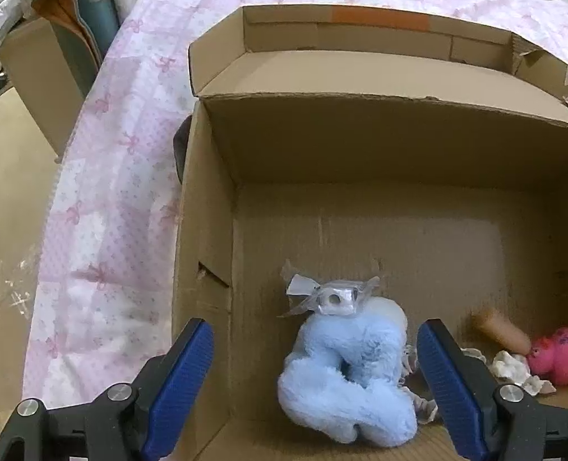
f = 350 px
Q: i need the depth for the spot at pixel (319,387)
A: 151 mm
Q: Looking at this photo, what's the depth of the spot at pixel (24,267)?
A: 855 mm
Q: How far back from the lens is the spot at pixel (397,355)?
A: 171 mm
Q: Roughly how far is the spot at pixel (51,226) from the spot at pixel (134,297) in the actual scene?
A: 144 mm
Q: Please report how much more distance separates the camera from the spot at pixel (51,226) than from the spot at pixel (361,67).
A: 86 mm
Q: Tell me the distance between the camera and the spot at pixel (134,297).
A: 252 mm
Q: How far is the spot at pixel (88,203) from where the picture was taken?
A: 293 mm
